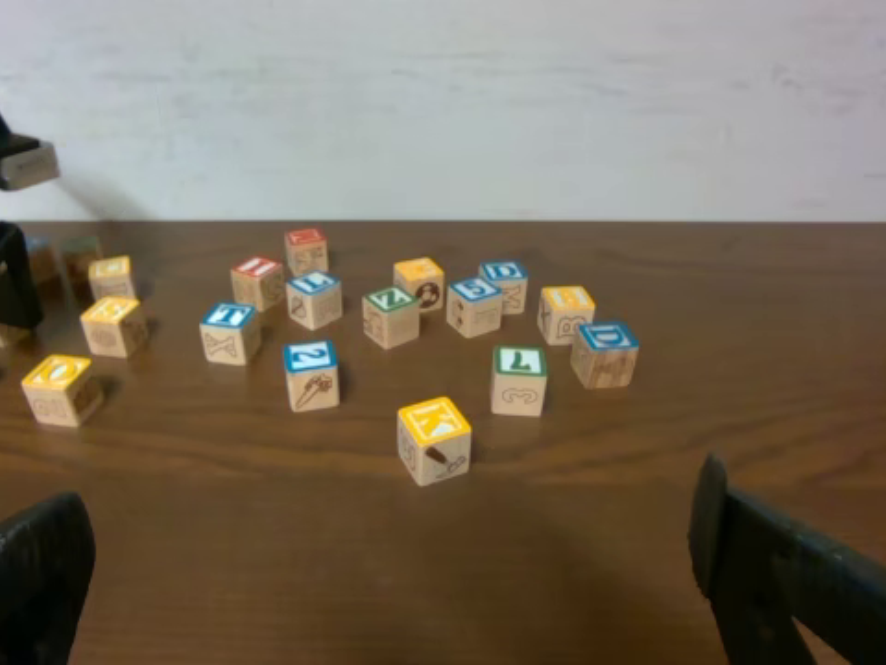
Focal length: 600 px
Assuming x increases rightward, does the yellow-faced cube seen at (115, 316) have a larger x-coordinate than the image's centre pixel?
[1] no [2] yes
1
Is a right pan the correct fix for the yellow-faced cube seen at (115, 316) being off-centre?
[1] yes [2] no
2
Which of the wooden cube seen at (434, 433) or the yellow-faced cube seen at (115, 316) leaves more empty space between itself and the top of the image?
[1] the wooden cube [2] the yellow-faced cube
1
